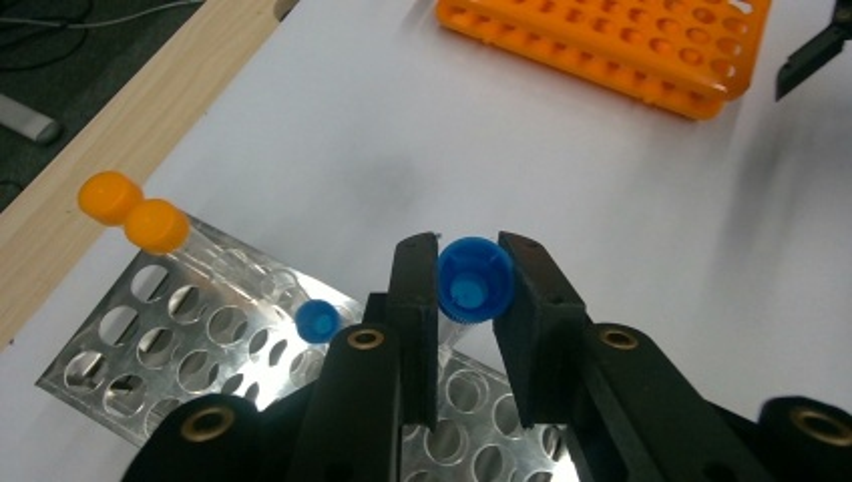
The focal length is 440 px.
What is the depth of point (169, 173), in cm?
32.2
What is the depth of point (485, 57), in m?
0.366
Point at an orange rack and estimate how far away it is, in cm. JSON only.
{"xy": [666, 51], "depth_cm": 31.8}
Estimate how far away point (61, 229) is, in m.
0.326
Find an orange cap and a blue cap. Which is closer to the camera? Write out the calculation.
Orange cap: pixel (111, 193), depth: about 17.4 cm
Blue cap: pixel (475, 264), depth: about 9.7 cm
Depths: 9.7 < 17.4
Closer to the camera: blue cap
